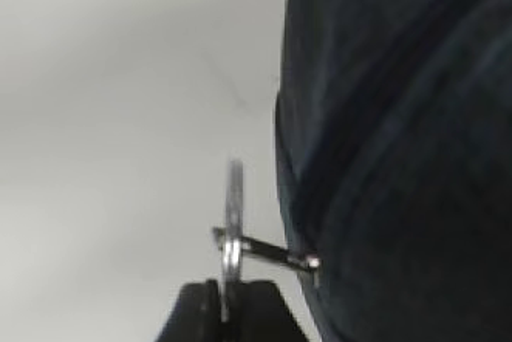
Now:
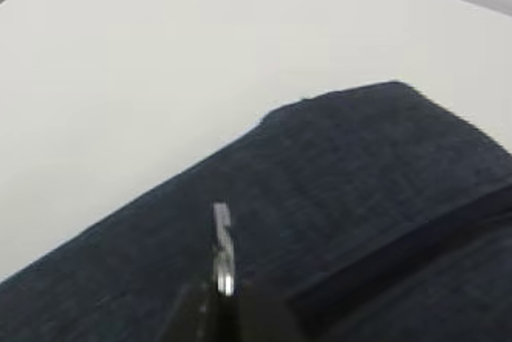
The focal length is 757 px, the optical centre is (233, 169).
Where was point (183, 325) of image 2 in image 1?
on the gripper
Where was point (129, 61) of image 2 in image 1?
out of view
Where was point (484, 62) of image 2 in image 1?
out of view
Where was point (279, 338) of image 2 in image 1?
on the gripper
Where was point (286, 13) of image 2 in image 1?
out of view
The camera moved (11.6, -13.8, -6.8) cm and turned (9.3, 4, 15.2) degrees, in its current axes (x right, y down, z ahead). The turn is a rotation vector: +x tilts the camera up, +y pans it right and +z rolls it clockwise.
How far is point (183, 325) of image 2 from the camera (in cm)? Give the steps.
Same point in image 1: it moves with the camera, so can't triangulate
Depth ≈ 10.0 cm
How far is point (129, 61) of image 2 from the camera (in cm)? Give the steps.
Same point in image 1: out of view, so can't triangulate
Depth ≈ 57.0 cm
